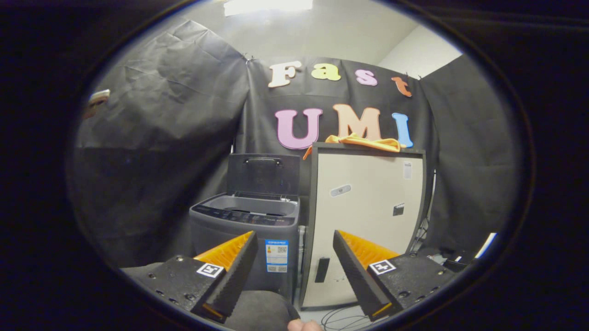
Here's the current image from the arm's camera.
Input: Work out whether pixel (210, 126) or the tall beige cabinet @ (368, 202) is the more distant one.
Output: pixel (210, 126)
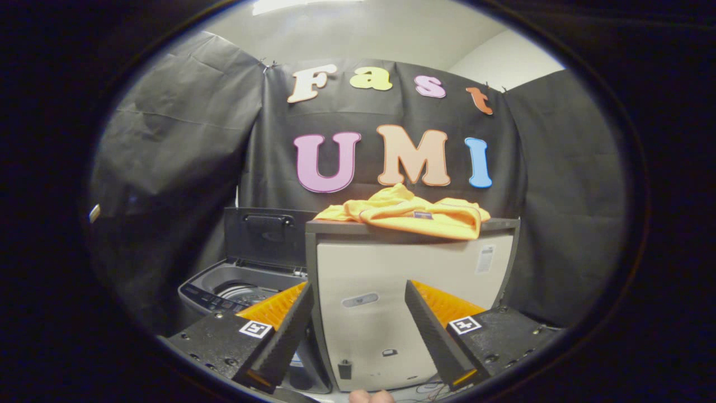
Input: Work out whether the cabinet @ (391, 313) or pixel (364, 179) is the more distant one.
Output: pixel (364, 179)
